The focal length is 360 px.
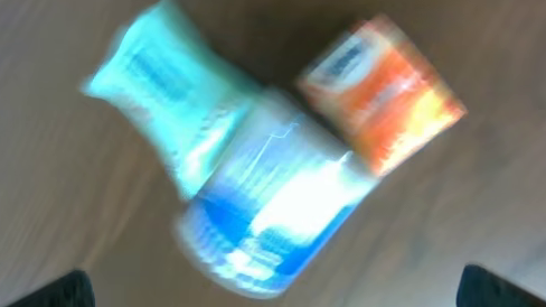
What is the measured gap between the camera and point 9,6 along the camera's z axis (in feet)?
1.129

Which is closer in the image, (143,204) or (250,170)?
(250,170)

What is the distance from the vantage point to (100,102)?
0.304m

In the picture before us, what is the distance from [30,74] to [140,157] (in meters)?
0.147

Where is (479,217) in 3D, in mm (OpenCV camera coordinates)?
(119, 37, 209)

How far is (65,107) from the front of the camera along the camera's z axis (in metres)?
0.316

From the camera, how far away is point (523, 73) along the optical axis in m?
0.205

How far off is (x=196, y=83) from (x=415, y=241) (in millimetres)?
174

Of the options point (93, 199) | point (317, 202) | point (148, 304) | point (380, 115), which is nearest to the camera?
point (317, 202)

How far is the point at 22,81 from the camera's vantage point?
334 mm

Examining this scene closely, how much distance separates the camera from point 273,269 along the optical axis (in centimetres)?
17.6

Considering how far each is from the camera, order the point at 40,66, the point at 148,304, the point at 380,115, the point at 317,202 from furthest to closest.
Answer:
1. the point at 40,66
2. the point at 148,304
3. the point at 380,115
4. the point at 317,202

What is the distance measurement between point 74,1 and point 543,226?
0.385m

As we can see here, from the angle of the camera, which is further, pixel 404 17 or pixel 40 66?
pixel 40 66

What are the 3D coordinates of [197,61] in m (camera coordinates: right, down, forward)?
(-0.052, -0.063, 0.252)

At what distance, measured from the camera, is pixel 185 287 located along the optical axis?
0.269 meters

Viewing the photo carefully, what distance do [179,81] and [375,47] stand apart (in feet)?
0.427

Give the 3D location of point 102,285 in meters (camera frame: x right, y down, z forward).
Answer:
(-0.142, 0.109, 0.295)

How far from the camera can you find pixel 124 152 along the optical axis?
29.3 cm

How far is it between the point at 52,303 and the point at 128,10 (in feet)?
0.904

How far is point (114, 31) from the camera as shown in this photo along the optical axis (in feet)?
0.990

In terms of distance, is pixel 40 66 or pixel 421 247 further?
pixel 40 66

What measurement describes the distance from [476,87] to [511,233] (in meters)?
0.085
